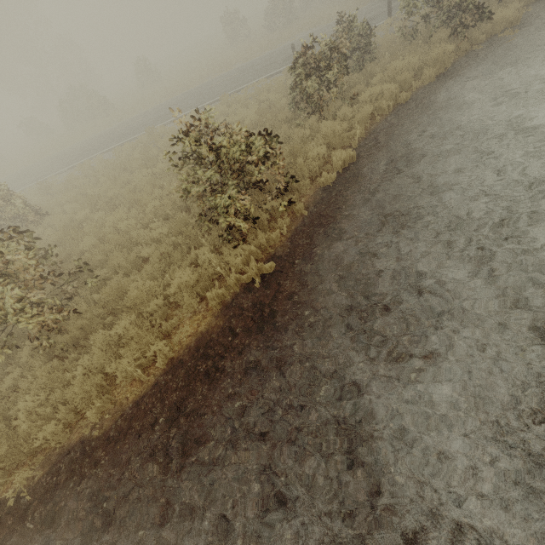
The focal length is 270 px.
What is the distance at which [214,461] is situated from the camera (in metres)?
3.56

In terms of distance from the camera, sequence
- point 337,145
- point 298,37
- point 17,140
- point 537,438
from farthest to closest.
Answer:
point 17,140
point 298,37
point 337,145
point 537,438

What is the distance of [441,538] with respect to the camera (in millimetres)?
2537

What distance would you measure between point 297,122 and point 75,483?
10.1 m

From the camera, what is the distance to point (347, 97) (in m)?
9.37

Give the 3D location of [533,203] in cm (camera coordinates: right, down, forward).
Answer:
(441, -117, 460)

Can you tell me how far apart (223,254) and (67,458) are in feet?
14.2

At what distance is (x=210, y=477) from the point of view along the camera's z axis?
3.46 meters

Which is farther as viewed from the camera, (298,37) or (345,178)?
(298,37)

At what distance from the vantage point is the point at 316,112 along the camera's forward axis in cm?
926

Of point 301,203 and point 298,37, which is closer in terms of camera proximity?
point 301,203

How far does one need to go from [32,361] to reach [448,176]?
365 inches

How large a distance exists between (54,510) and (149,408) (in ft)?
5.49

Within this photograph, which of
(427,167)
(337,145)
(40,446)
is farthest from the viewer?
(337,145)

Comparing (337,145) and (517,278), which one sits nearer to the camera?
(517,278)

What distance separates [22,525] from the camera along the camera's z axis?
3822mm

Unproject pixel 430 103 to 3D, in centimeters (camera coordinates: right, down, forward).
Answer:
(454, -486, 784)

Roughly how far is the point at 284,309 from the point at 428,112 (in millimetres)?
7089

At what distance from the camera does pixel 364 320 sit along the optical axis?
4.16 metres

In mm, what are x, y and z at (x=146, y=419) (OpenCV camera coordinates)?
(-1961, 2293, 4254)

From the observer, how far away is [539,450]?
2707mm

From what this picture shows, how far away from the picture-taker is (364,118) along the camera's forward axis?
7.64 metres

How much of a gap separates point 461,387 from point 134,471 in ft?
14.6
